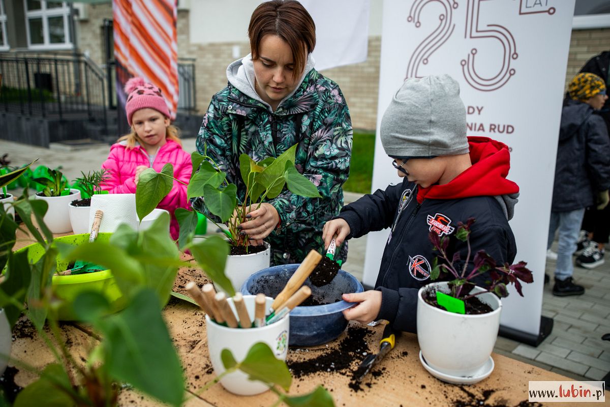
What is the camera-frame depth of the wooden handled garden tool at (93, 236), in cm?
132.5
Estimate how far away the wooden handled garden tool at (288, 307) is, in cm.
94.8
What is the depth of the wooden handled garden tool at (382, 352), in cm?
103.8
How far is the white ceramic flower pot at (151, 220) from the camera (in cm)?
156.0
